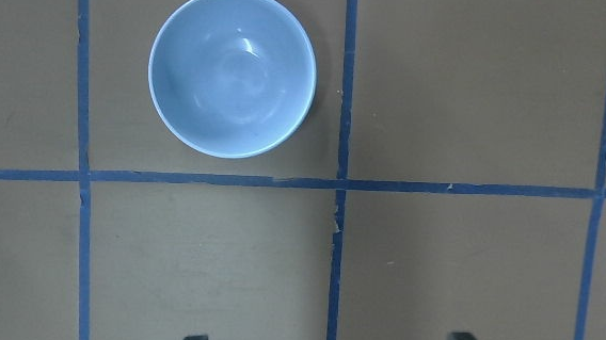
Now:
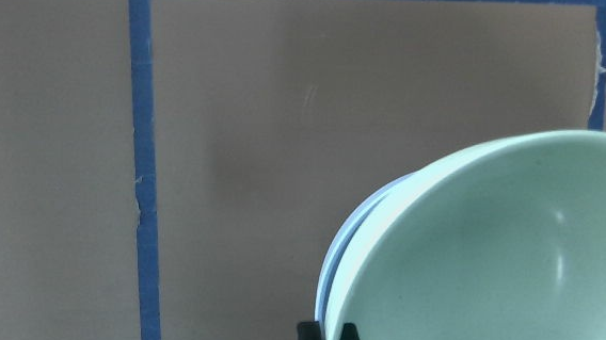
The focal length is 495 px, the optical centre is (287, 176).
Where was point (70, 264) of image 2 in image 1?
[42, 61]
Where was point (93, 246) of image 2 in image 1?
[54, 52]
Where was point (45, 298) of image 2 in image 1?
[27, 80]
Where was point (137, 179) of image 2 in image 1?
[79, 15]
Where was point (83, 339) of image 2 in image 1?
[46, 106]
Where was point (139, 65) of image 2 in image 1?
out of view
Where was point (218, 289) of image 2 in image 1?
[121, 82]
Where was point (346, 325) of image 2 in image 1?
on the gripper
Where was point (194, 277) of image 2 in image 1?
[108, 74]
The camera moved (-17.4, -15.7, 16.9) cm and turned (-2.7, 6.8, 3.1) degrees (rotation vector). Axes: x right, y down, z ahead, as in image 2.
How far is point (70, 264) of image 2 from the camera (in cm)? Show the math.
In image 1: (42, 61)
Lens distortion: small
With the camera's turn undone = (42, 61) rotated by (2.7, -6.8, -3.1) degrees = (-47, 43)
Parallax in y = 43 − 264 = -221 px
Pixels from centre = 43 − 176 = -133 px
Depth = (focal length × move down − pixels from centre × move ahead) ÷ parallax = (495 × (-15.7) − (-133) × 16.9) ÷ (-221) = (-7771.5 − (-2247.7)) ÷ (-221) = -5523.8 ÷ (-221) = 25.0 cm
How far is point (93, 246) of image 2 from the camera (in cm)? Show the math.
In image 1: (54, 52)
Lens distortion: small
With the camera's turn undone = (54, 52) rotated by (2.7, -6.8, -3.1) degrees = (-34, 33)
Parallax in y = 33 − 246 = -213 px
Pixels from centre = 33 − 176 = -143 px
Depth = (focal length × move down − pixels from centre × move ahead) ÷ parallax = (495 × (-15.7) − (-143) × 16.9) ÷ (-213) = (-7771.5 − (-2416.7)) ÷ (-213) = -5354.8 ÷ (-213) = 25.1 cm
